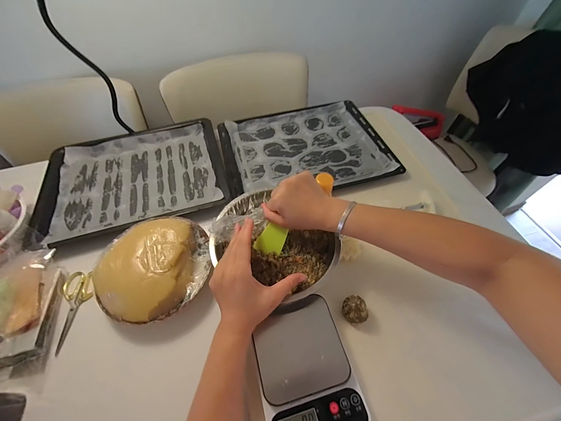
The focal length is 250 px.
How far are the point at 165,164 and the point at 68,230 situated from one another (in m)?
0.239

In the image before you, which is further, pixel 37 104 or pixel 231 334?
pixel 37 104

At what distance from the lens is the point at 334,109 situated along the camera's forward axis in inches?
29.20

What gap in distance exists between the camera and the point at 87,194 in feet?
1.830

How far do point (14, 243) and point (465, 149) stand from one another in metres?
1.387

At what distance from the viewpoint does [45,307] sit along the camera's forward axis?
397 millimetres

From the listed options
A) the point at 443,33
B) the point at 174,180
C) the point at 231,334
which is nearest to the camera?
the point at 231,334

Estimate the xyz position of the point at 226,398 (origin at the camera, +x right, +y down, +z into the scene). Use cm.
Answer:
(-6.5, 22.6, 30.1)

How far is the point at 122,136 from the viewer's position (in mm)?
631

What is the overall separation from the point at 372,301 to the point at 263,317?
19.9cm

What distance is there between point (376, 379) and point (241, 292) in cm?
23.4

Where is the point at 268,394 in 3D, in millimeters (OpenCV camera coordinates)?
(-16, 240, 327)

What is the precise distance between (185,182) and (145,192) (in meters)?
0.090

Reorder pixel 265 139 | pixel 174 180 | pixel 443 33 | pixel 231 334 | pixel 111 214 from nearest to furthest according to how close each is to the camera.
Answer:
pixel 231 334 → pixel 111 214 → pixel 174 180 → pixel 265 139 → pixel 443 33

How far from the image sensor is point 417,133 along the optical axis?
0.662 m

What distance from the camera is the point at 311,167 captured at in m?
0.601

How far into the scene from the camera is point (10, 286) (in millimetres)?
397

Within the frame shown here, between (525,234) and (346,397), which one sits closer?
(346,397)

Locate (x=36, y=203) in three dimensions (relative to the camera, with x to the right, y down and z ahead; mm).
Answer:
(-502, -15, 512)

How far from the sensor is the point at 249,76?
0.810m

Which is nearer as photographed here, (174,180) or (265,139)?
(174,180)

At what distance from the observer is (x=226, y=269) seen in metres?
0.349

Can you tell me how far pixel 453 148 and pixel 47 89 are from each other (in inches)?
56.13
